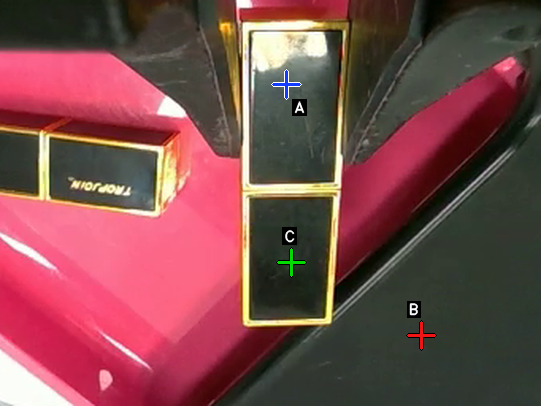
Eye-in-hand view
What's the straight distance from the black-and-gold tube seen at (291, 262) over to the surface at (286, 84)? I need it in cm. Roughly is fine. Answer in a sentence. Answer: The distance of the black-and-gold tube seen at (291, 262) from the surface at (286, 84) is about 4 cm.
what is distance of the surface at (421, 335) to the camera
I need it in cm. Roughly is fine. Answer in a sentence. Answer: In camera coordinates, the surface at (421, 335) has a depth of 17 cm.
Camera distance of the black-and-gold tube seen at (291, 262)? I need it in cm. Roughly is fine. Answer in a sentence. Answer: The range from the camera to the black-and-gold tube seen at (291, 262) is 15 cm.
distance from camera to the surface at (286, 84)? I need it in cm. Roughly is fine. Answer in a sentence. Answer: The range from the camera to the surface at (286, 84) is 13 cm.
